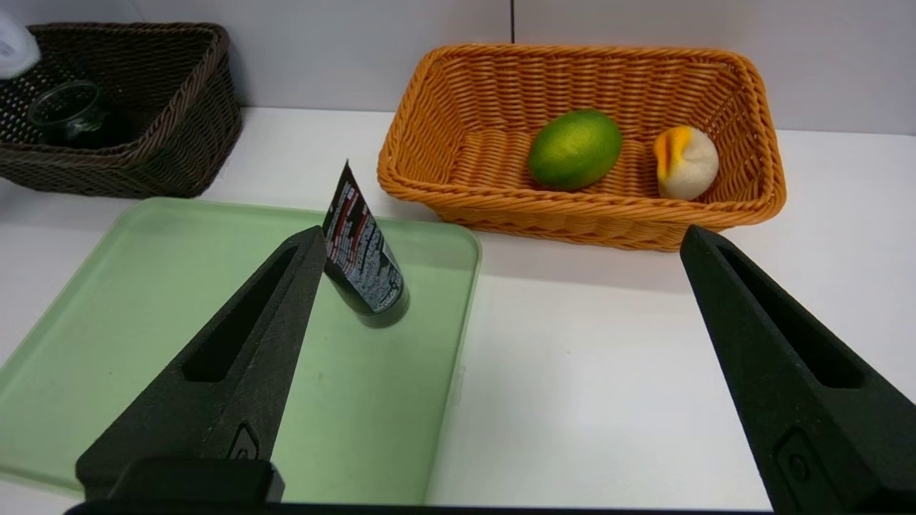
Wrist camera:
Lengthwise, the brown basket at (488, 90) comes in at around 0.29 metres.
